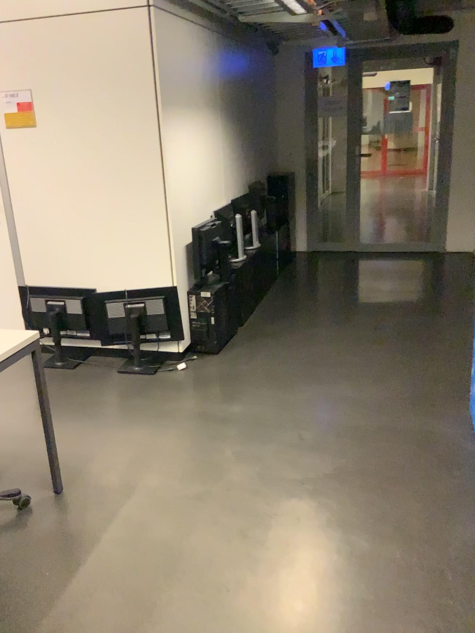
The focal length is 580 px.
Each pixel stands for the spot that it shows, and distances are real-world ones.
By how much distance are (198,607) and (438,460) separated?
1.26 m

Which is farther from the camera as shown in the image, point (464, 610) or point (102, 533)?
point (102, 533)

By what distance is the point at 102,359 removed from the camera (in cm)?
387

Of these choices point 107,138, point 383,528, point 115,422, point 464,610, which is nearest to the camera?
point 464,610

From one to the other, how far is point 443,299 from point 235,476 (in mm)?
2793

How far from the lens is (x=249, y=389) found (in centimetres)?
335

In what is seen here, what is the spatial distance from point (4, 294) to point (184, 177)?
1497 millimetres

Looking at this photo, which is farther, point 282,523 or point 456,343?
point 456,343

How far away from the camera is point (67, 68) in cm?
333

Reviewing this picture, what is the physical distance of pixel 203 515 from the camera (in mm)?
2300

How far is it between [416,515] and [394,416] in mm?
762

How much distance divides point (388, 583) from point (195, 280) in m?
2.31

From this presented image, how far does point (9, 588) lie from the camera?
6.50ft

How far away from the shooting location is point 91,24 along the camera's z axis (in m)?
3.20

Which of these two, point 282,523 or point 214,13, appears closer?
point 282,523

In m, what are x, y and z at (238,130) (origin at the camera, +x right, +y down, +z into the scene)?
(0.01, -1.53, 4.74)

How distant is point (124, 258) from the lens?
3.64 meters

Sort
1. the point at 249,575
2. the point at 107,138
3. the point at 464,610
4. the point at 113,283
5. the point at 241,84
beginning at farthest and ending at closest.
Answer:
the point at 241,84
the point at 113,283
the point at 107,138
the point at 249,575
the point at 464,610

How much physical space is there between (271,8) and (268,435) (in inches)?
107

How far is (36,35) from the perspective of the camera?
10.9 feet

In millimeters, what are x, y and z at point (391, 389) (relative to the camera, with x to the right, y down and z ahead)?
(857, 407, 3243)

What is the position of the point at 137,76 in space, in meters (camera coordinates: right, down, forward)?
(-0.56, -1.35, 3.23)

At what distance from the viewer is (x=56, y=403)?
3273mm
